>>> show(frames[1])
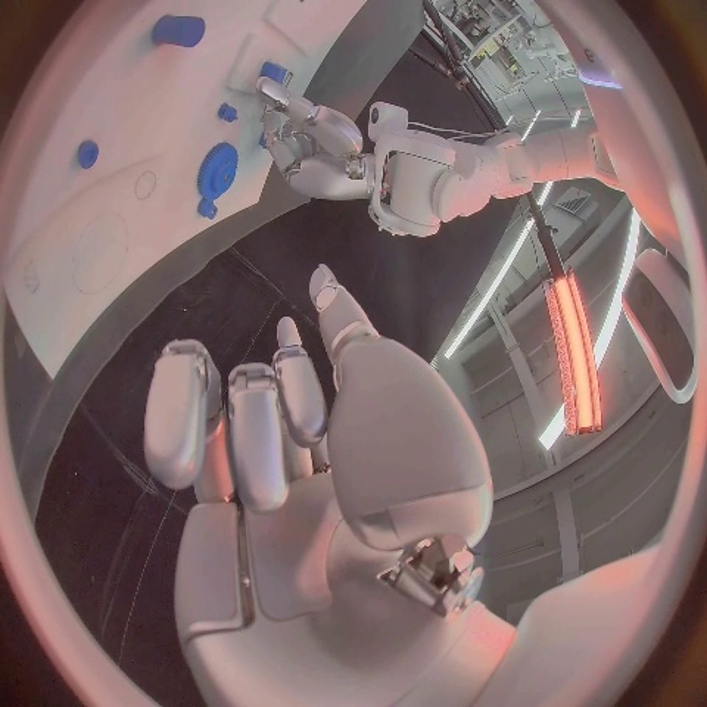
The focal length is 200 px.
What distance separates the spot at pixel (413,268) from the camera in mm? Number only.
1100
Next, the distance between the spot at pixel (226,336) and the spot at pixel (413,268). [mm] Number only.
1029
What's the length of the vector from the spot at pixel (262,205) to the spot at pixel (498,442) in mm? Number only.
3111
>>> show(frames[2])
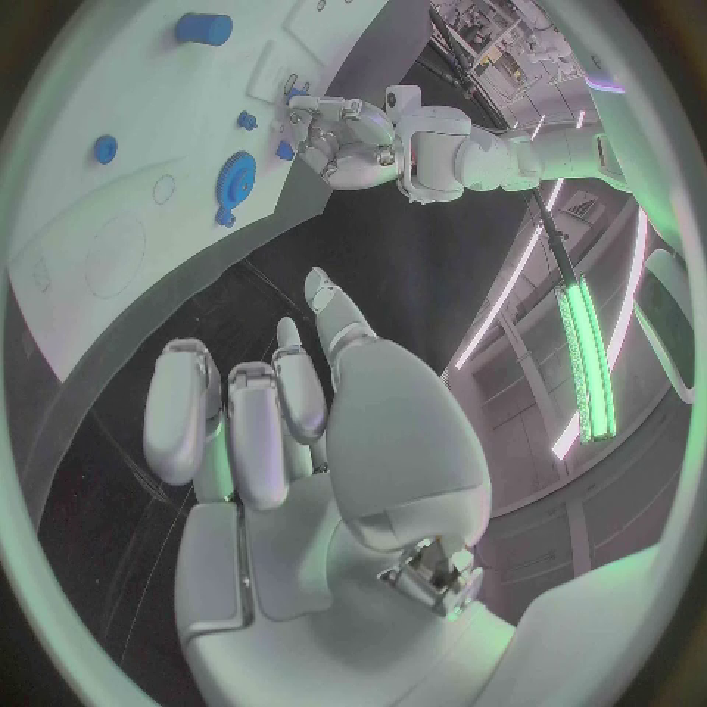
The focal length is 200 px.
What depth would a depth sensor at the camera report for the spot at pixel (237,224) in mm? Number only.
263
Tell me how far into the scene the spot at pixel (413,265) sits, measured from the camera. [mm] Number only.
1054
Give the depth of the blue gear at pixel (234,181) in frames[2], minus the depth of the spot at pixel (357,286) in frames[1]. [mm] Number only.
-938
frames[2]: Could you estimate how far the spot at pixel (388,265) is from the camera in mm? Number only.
1044
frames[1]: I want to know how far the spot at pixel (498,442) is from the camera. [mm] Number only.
2128
